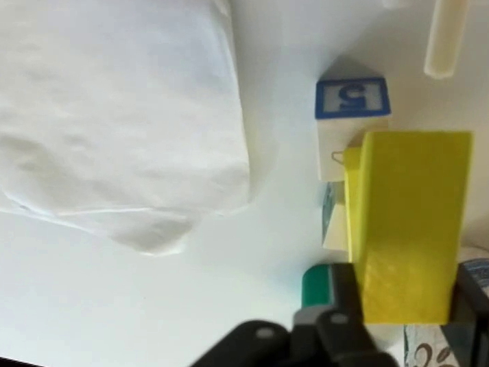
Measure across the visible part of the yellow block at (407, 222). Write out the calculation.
Actual span ≈ 5.8 cm
Endpoints: (406, 323), (408, 131)
Apparent span = √((408 - 406)² + (323 - 131)²) = 192 px
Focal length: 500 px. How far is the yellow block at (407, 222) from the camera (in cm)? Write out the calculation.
Distance from the camera = focal length · actual span / apparent span = 500 · 5.8 / 192 = 15.1 cm
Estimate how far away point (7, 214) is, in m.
0.268
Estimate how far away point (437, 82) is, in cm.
21.0
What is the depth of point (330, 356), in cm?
10.9
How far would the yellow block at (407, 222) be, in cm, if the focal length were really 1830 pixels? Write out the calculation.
Distance from the camera = focal length · actual span / apparent span = 1830 · 5.8 / 192 = 55.3 cm
